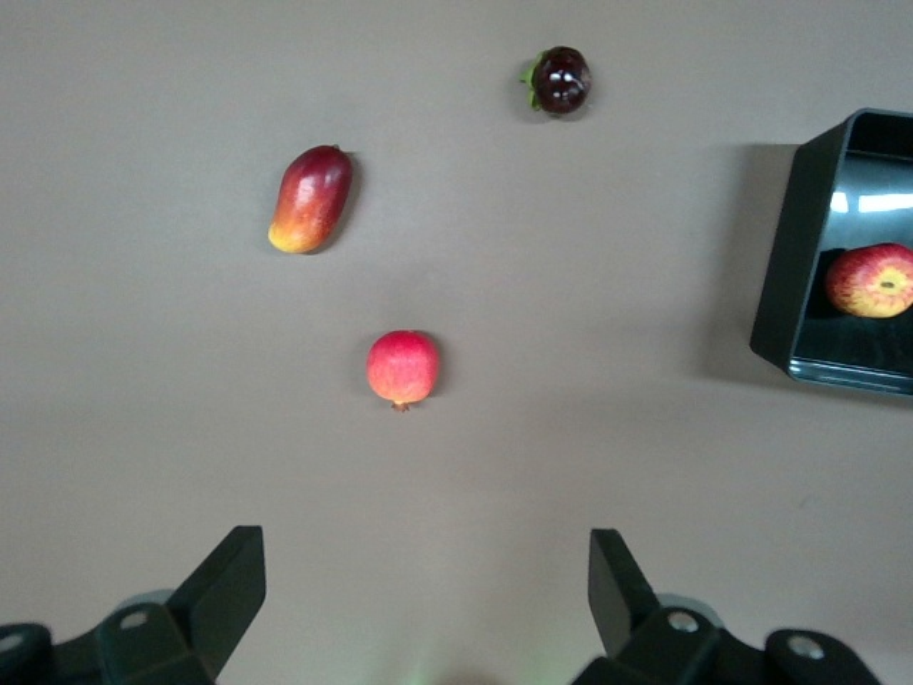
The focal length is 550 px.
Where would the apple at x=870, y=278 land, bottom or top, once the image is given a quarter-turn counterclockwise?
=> Top
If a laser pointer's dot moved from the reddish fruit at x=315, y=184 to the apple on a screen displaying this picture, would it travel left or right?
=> Right
